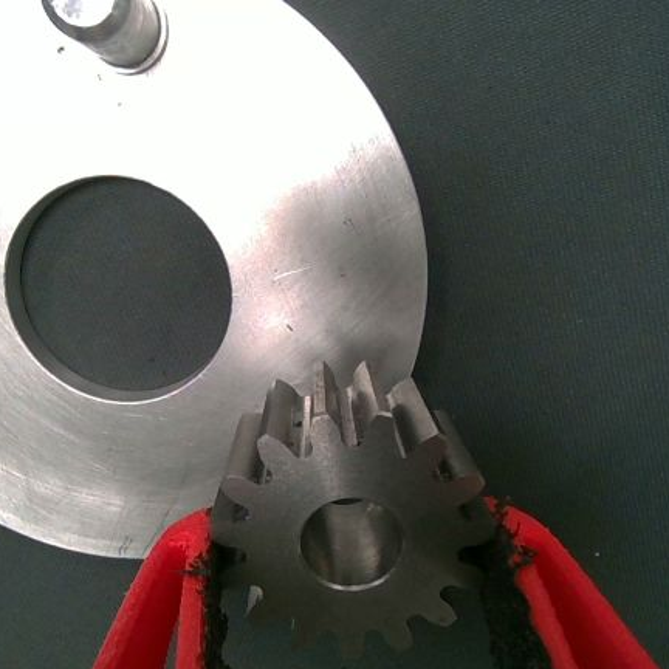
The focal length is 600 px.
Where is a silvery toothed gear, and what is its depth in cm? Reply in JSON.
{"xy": [330, 468], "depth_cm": 8.1}
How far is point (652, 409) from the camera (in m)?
0.15
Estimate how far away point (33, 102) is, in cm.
11.9
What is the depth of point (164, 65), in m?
0.12
